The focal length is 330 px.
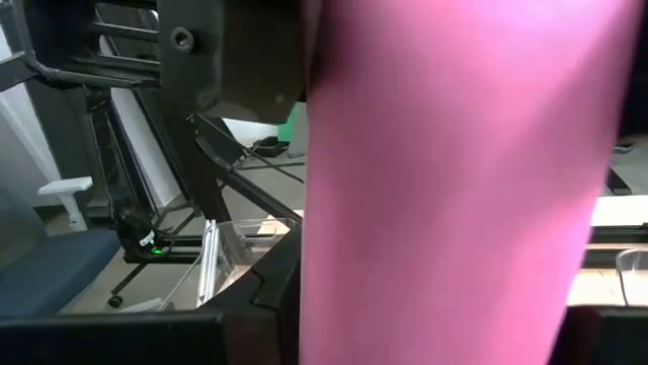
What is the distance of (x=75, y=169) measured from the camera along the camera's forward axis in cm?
237.3

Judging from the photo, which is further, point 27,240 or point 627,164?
point 627,164

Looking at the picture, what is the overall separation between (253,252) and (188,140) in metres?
0.24

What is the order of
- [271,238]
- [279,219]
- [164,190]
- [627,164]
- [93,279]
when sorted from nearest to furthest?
[279,219], [271,238], [93,279], [627,164], [164,190]

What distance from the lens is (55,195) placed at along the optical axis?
4.884ft

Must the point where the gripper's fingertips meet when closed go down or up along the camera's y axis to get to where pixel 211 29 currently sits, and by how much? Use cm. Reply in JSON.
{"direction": "up", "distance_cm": 4.4}

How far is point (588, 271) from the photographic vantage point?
46.7cm

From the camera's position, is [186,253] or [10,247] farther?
[10,247]

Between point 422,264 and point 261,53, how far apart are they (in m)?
0.04

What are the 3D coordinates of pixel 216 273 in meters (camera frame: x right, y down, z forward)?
(-0.207, 0.164, 0.594)

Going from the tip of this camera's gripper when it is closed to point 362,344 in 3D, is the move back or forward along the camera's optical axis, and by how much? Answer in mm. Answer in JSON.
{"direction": "back", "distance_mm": 51}

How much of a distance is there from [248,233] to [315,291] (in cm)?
56.6

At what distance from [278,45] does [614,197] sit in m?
0.73

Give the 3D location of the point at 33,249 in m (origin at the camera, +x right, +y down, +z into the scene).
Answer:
(-1.367, 0.311, 1.500)

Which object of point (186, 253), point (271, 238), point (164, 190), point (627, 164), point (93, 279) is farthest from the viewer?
point (164, 190)

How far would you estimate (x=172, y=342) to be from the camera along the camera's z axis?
36 mm

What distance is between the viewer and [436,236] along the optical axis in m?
0.05

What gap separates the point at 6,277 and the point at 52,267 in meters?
0.19

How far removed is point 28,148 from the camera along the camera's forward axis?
2.41 metres

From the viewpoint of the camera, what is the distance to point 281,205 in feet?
1.83

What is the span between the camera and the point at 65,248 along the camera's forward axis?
145.6cm

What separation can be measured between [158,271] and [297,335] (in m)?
2.45

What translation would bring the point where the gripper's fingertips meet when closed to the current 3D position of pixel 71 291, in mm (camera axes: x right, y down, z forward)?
(-1027, 409, 1167)

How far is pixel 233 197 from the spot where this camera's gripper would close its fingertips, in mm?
507

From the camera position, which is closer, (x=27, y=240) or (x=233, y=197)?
(x=233, y=197)

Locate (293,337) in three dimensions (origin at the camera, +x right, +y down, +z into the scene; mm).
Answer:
(-8, 35, 74)

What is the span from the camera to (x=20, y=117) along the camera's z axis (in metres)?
2.32
